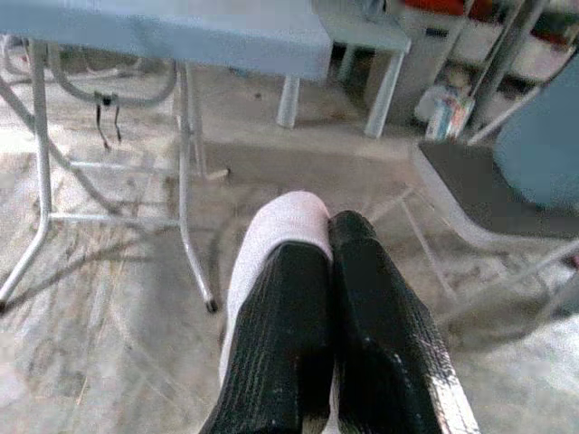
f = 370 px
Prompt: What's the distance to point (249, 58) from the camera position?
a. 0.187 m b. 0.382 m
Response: b

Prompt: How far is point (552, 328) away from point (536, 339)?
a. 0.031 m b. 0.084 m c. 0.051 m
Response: b

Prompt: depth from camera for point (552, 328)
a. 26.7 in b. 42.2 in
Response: b

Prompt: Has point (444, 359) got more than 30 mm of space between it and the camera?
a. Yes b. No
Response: a

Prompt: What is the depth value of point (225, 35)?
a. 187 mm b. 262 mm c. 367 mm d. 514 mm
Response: c

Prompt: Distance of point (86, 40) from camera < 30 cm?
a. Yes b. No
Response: b

